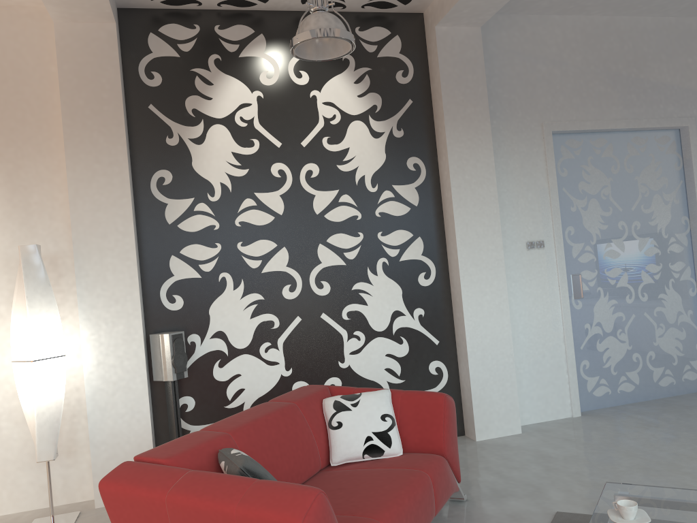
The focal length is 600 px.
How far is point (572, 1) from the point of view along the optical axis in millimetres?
5068

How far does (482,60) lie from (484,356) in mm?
2384

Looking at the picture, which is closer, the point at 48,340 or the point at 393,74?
the point at 48,340

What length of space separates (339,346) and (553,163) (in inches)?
96.1

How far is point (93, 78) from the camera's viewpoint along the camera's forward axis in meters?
4.16

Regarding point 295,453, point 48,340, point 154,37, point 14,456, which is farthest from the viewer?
point 154,37

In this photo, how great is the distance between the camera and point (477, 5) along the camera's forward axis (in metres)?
4.50

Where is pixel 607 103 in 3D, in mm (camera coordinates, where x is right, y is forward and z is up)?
(2323, 5413, 1419)

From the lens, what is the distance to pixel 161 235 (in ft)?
14.5

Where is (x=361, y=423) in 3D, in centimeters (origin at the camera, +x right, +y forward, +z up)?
(7, 332, -89)

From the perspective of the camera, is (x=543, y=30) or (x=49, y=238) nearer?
(x=49, y=238)

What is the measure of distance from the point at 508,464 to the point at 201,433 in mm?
2310

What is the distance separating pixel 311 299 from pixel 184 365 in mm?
1067

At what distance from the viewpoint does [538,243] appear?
5165 millimetres

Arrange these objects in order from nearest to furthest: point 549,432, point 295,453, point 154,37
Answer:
point 295,453 < point 154,37 < point 549,432

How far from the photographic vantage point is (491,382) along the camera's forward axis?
15.7 feet

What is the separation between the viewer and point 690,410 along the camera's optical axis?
5.04 meters

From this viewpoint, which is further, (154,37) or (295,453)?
(154,37)

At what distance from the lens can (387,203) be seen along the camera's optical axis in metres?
4.86

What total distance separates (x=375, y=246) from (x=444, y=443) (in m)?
1.91

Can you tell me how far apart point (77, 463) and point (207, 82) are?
2.90 metres

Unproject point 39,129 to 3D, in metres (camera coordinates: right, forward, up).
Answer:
(-2.17, 4.25, 0.93)

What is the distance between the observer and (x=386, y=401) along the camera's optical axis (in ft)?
11.2
